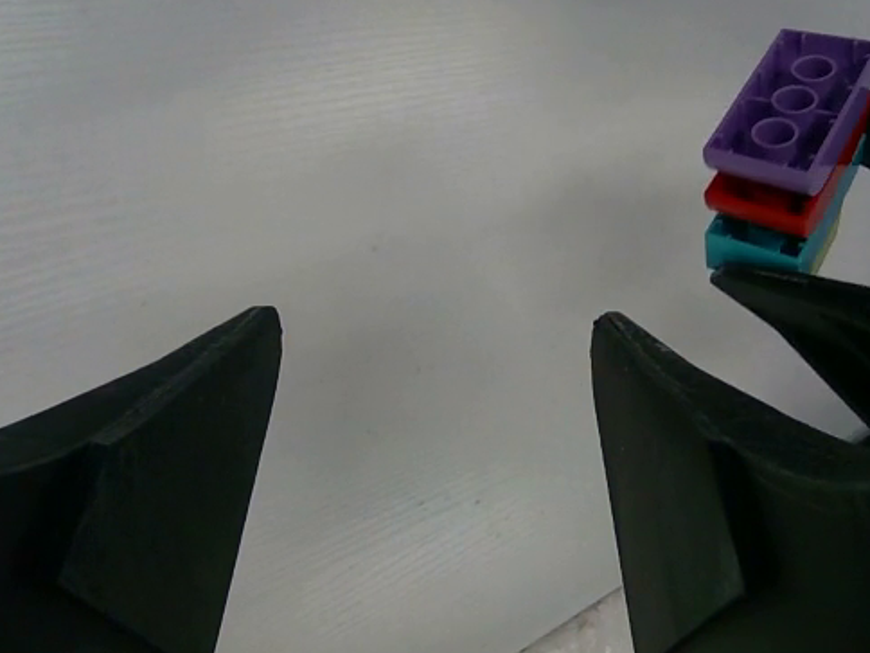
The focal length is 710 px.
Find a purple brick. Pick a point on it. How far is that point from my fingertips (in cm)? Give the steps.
Where the fingertips would meet: at (430, 325), depth ~ 14.9 cm
Purple brick: at (790, 125), depth ~ 20.3 cm
Forward = object depth - fingertip depth = 20.3 - 14.9 = 5.4 cm
Right of the fingertips ~ 10.2 cm
Down from the fingertips ~ -5.2 cm
Total distance = sqrt(forward**2 + right**2 + down**2) = sqrt(5.4**2 + 10.2**2 + (-5.2)**2) = 12.7 cm
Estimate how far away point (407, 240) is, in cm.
35.2
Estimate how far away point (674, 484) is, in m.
0.091
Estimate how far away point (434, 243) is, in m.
0.359
